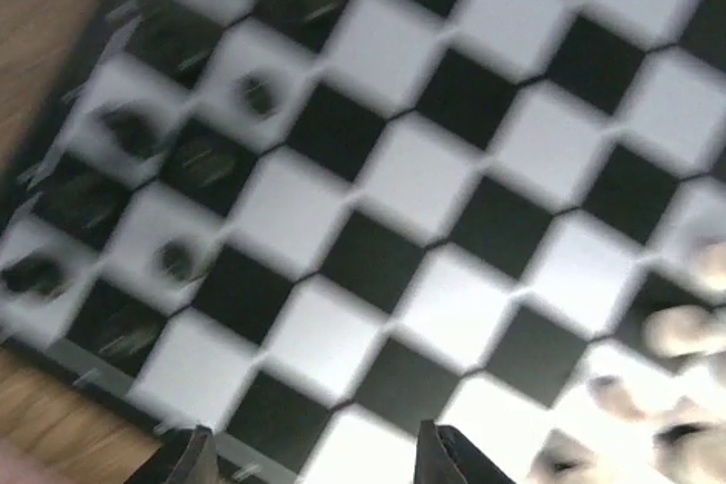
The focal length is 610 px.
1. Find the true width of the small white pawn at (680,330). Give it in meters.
0.016 m.
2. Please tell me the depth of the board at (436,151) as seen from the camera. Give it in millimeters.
203 mm.
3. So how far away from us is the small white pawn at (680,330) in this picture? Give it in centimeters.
19.5 cm.
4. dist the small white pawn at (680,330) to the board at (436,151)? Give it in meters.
0.099 m.
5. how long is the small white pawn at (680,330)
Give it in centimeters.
2.7 cm.
